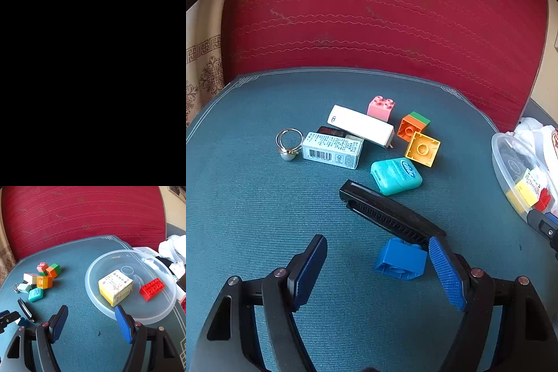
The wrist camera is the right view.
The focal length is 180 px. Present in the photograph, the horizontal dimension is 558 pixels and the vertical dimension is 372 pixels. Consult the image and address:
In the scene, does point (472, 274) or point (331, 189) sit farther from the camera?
point (331, 189)

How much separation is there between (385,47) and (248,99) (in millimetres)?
472

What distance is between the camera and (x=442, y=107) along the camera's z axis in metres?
0.38

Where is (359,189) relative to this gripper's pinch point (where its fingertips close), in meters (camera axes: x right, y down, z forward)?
(-0.015, -0.036, 0.025)

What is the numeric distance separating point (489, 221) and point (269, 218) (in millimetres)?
253

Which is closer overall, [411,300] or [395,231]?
[411,300]

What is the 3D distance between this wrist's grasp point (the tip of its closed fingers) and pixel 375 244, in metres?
0.03

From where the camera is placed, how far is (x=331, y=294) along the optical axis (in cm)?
11.7

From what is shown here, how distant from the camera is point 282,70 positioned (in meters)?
0.40

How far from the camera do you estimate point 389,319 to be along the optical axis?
111mm

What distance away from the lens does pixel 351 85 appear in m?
0.36

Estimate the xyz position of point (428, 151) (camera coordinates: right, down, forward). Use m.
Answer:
(0.064, -0.040, 0.191)

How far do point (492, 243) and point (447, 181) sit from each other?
3.98 inches

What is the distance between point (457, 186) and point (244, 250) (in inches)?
10.01

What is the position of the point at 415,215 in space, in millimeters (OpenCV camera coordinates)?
(37, 25, 144)

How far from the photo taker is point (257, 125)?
0.22 metres

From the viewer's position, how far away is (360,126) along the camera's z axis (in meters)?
0.19

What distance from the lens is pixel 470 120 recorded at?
14.65 inches

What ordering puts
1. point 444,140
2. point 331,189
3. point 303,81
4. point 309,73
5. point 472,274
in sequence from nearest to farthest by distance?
1. point 472,274
2. point 331,189
3. point 444,140
4. point 303,81
5. point 309,73

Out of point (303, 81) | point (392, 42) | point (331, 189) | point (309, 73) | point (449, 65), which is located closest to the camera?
point (331, 189)

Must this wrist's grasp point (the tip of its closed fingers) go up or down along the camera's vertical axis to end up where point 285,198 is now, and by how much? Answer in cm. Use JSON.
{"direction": "up", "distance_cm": 2.7}

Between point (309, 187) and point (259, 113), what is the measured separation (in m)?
0.20

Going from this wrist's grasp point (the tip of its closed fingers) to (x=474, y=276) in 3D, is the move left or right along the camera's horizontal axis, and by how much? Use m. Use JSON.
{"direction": "right", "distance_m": 0.046}

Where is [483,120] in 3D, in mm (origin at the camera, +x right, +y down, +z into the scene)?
(313, -188, 401)

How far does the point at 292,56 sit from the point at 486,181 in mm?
638

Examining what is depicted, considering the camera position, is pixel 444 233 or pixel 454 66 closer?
pixel 444 233

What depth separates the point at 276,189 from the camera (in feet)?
0.54
